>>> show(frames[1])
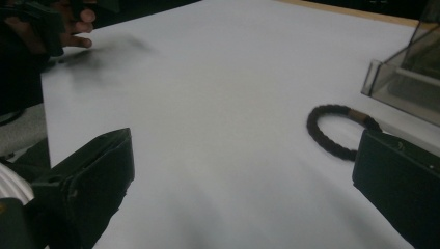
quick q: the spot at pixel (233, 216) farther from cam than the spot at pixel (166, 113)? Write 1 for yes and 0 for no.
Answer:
0
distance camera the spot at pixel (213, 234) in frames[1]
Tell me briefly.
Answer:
14.4 cm, roughly.
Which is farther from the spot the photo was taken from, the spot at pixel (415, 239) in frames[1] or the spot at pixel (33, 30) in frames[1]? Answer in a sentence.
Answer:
It would be the spot at pixel (33, 30) in frames[1].
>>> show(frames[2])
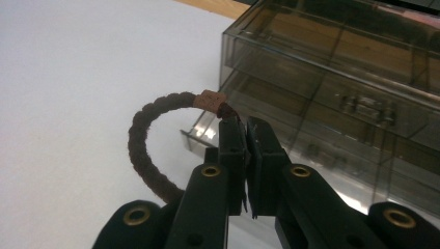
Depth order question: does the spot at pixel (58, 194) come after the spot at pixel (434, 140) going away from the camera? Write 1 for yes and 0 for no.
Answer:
1
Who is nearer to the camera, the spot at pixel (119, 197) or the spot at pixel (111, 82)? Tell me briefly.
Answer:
The spot at pixel (119, 197), I think.
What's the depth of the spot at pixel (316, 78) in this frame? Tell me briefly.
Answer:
Estimated at 16.4 cm.
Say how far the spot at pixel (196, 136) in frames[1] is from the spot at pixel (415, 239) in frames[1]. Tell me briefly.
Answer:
Around 16.8 cm.
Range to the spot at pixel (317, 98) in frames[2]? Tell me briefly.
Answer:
17.6 cm or so.
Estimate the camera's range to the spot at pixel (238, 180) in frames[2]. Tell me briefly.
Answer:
Maybe 8.0 cm.
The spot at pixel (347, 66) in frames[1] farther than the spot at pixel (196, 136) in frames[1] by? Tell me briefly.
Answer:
6.4 cm behind.
